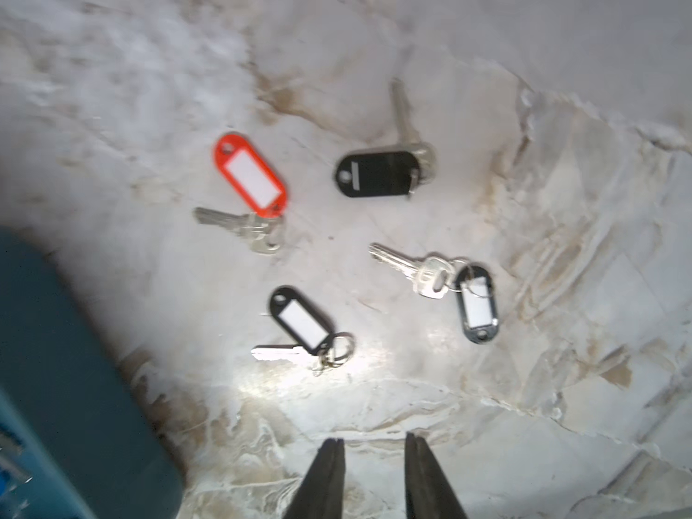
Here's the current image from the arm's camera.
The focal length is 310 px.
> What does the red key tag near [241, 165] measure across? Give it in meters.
0.02 m
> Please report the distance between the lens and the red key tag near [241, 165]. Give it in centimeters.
17 cm
